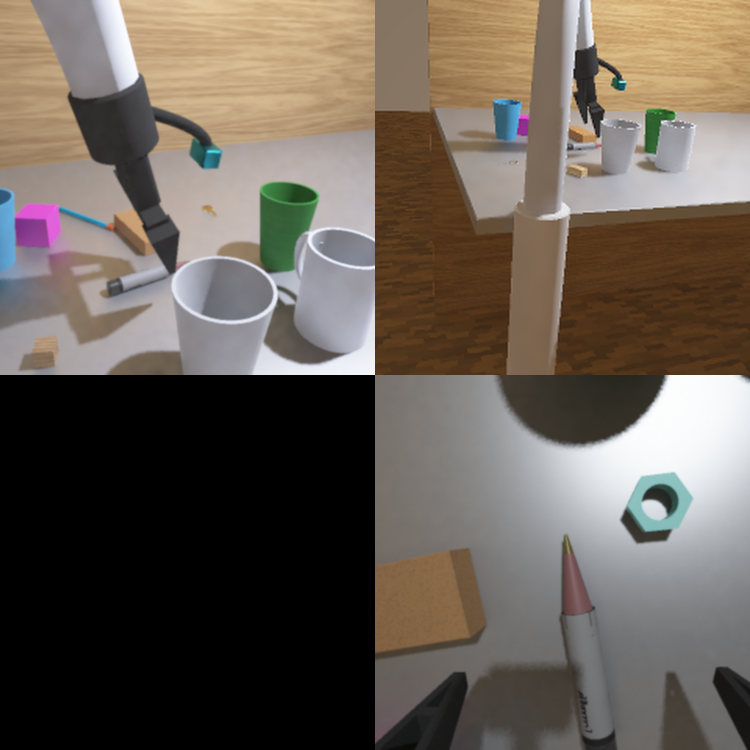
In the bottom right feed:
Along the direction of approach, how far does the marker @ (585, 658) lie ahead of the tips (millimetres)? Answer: 31
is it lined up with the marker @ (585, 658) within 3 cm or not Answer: yes
